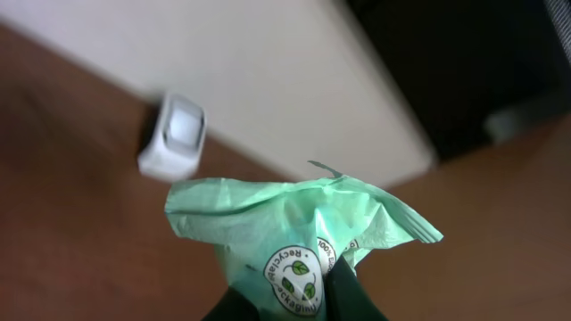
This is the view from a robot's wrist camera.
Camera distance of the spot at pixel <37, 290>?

0.317 m

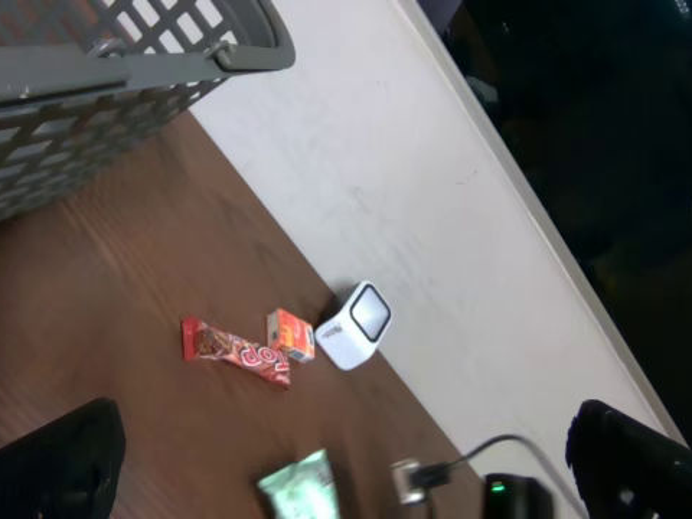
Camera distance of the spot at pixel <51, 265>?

0.419 m

